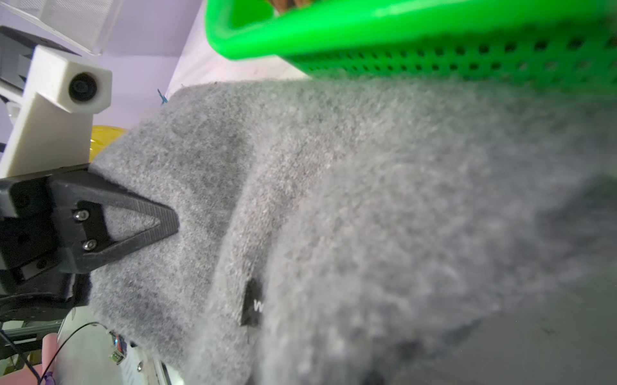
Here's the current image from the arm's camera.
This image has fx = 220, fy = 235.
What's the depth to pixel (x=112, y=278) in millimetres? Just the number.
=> 158
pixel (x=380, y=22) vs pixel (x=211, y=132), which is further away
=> pixel (x=211, y=132)
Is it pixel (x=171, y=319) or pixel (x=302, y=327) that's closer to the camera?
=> pixel (x=302, y=327)
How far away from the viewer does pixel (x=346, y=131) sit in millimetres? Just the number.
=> 105
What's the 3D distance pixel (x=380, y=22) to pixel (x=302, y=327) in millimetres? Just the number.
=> 99
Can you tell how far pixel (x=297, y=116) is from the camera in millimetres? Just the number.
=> 123
